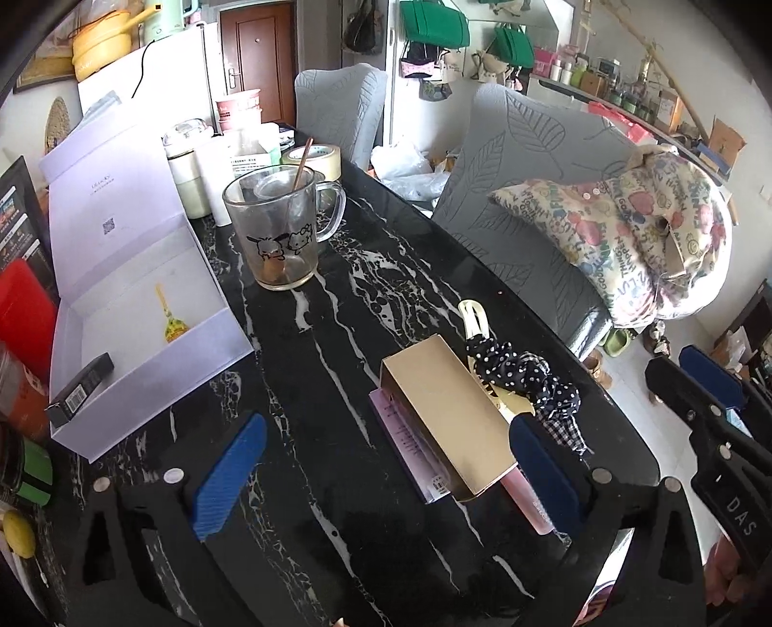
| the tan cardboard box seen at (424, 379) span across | 5 cm |
